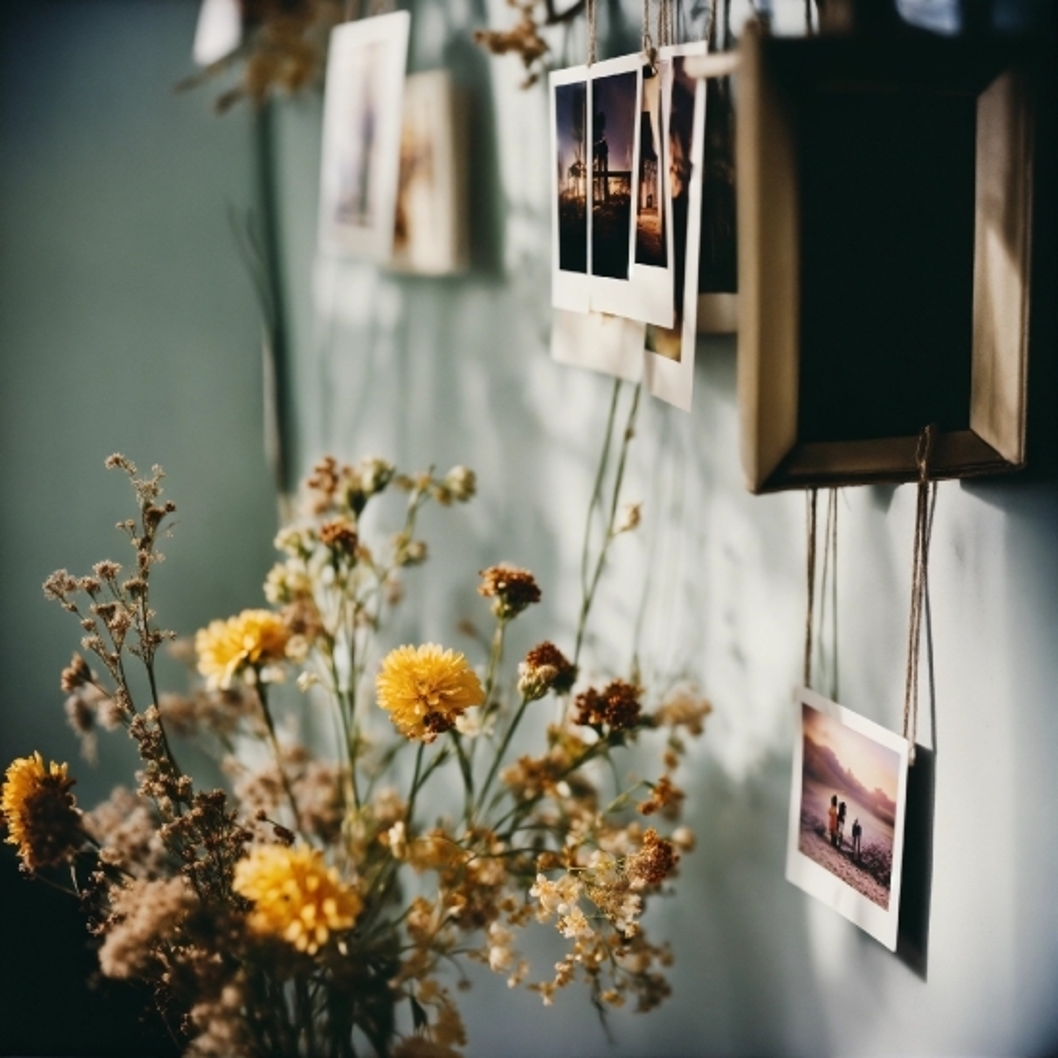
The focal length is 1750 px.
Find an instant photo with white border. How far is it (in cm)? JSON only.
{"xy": [656, 364], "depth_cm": 55.9}
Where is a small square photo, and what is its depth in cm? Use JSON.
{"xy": [849, 814], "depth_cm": 52.2}
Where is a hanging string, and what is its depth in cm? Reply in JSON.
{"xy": [920, 587], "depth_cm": 49.2}
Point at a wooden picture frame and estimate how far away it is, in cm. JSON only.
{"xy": [880, 258], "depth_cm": 45.5}
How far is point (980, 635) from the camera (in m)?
0.48
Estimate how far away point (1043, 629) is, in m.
0.47
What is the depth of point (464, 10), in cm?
67.8
